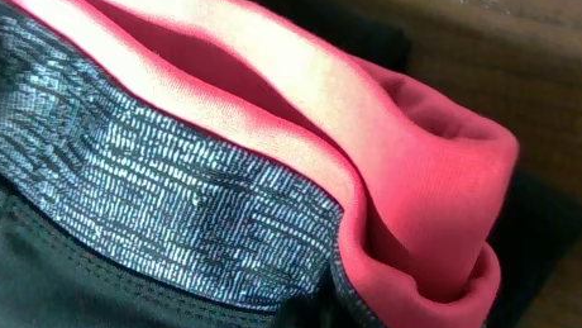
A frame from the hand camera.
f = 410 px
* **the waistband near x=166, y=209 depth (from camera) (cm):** 9.8
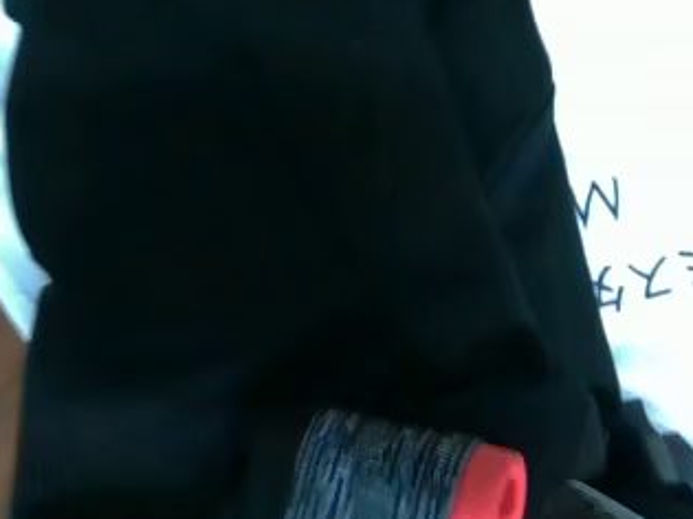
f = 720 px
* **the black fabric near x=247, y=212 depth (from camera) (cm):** 20.1
